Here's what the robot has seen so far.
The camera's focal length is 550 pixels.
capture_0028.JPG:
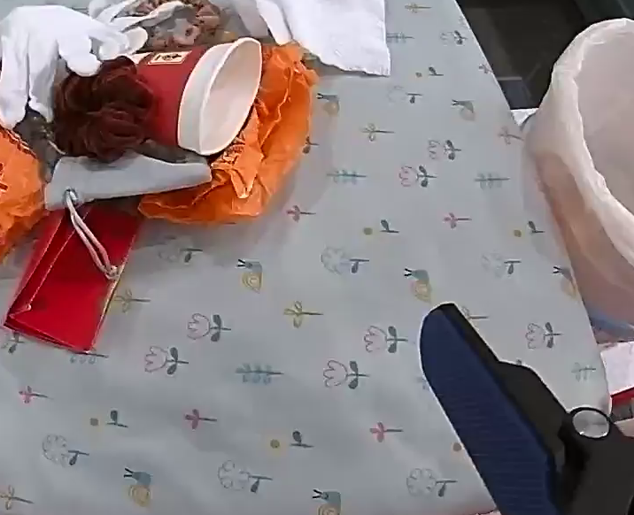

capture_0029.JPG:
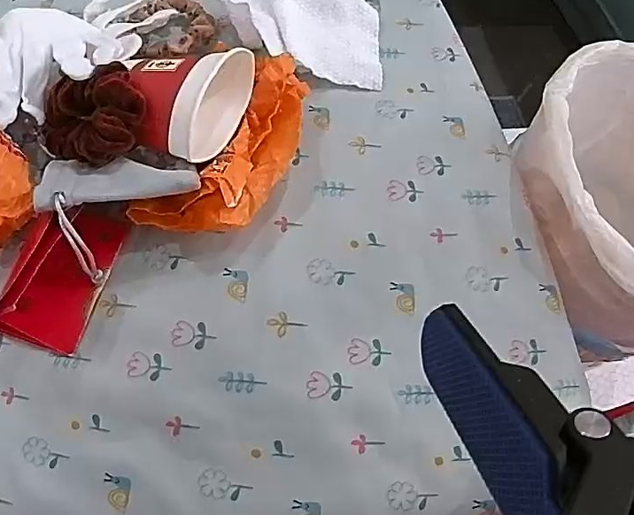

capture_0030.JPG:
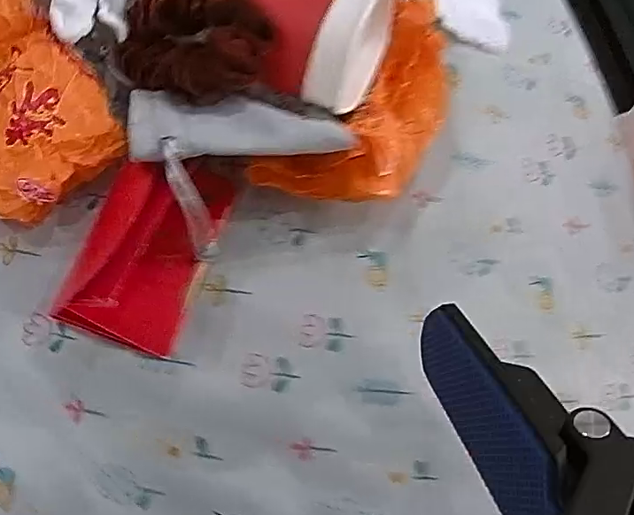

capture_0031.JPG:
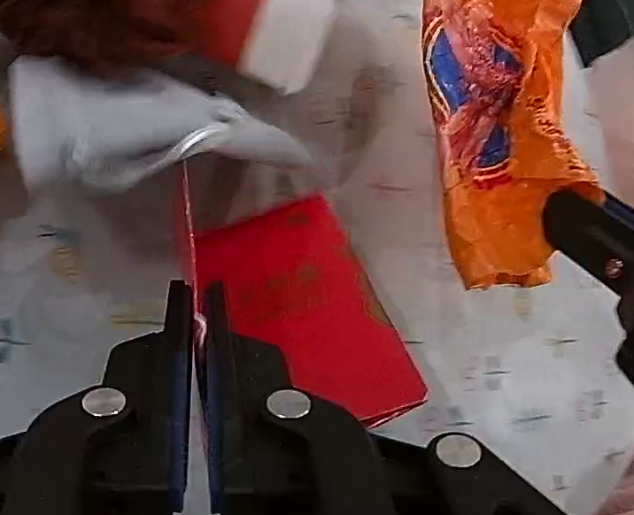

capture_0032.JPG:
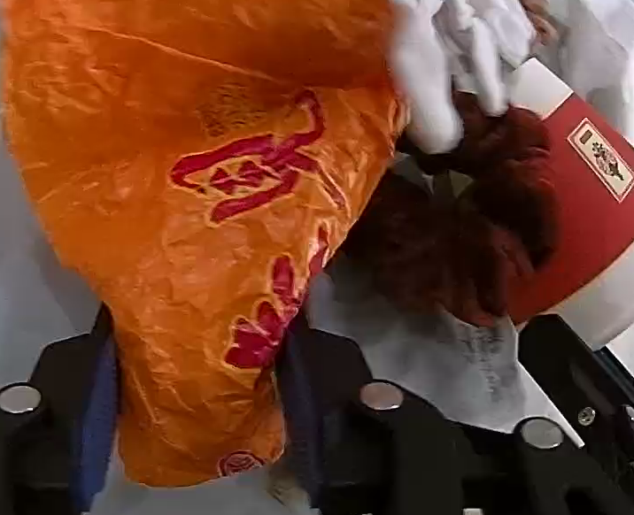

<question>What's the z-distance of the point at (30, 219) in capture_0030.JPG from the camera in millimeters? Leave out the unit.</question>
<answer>221</answer>
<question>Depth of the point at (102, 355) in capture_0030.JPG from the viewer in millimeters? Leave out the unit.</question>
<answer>220</answer>
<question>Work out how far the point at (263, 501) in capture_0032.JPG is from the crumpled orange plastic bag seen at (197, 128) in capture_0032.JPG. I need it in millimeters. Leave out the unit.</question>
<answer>113</answer>
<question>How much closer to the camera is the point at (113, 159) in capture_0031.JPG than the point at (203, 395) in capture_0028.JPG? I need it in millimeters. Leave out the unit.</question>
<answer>139</answer>
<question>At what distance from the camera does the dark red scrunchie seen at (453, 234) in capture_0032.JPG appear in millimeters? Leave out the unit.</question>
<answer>143</answer>
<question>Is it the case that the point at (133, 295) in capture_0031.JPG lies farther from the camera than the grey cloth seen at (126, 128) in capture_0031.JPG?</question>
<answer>Yes</answer>
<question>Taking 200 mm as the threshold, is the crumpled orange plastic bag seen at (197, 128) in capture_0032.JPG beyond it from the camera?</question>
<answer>No</answer>
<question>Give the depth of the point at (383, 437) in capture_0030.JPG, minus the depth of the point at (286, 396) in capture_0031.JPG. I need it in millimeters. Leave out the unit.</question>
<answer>151</answer>
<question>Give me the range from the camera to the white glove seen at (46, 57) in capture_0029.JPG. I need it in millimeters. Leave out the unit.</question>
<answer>312</answer>
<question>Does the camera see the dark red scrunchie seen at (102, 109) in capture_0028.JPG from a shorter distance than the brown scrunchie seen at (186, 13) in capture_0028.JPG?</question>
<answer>Yes</answer>
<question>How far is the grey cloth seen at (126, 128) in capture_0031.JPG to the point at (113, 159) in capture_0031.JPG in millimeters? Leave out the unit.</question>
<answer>11</answer>
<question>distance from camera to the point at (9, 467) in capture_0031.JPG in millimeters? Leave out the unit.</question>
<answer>67</answer>
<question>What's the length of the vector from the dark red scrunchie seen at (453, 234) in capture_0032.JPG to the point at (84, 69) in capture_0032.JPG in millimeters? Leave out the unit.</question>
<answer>100</answer>
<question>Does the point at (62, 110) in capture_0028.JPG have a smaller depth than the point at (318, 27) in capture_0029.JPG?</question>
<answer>Yes</answer>
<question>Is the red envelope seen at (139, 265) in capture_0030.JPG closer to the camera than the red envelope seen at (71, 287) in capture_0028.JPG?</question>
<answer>Yes</answer>
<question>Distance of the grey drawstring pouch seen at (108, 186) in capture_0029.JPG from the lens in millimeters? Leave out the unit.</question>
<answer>294</answer>
